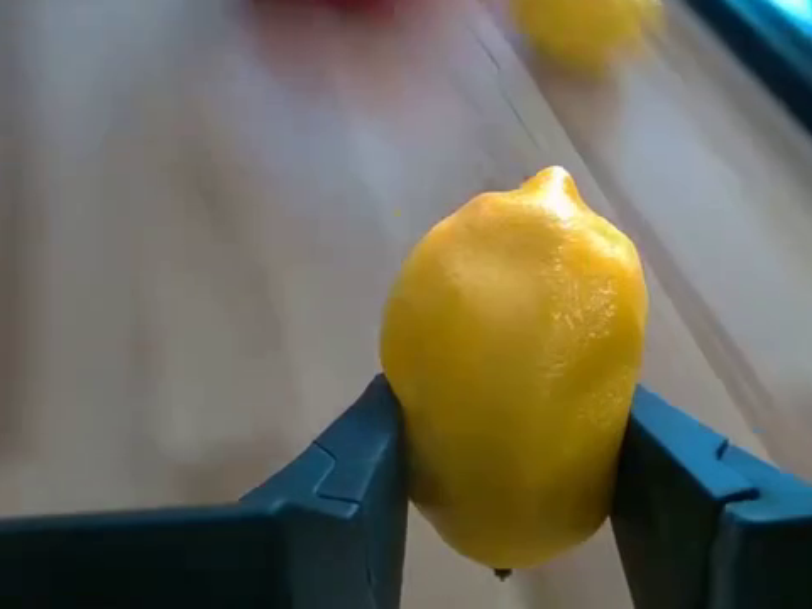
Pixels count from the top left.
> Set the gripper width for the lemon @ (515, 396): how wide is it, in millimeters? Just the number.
39
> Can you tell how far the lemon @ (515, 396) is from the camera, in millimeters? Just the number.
79
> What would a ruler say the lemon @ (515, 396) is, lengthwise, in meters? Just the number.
0.061
